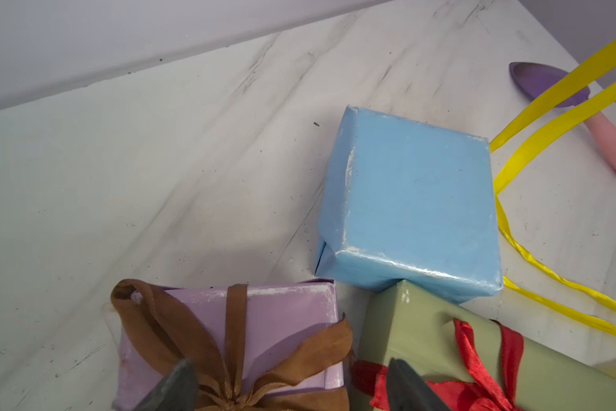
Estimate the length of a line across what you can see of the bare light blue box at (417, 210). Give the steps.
True size: about 13.0 cm
Opposite edges: (406, 279), (431, 125)
Size in the image = sqrt((431 - 406)^2 + (279 - 125)^2) = 156 px
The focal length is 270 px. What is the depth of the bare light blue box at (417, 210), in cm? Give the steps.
Distance = focal length * true size / size in the image = 270 * 13.0 / 156 = 22.5 cm
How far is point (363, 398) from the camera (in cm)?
19.1
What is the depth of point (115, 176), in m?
0.274
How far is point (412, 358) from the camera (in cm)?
18.6
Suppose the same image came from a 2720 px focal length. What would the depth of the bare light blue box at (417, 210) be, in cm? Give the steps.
Distance = focal length * true size / size in the image = 2720 * 13.0 / 156 = 226.7 cm
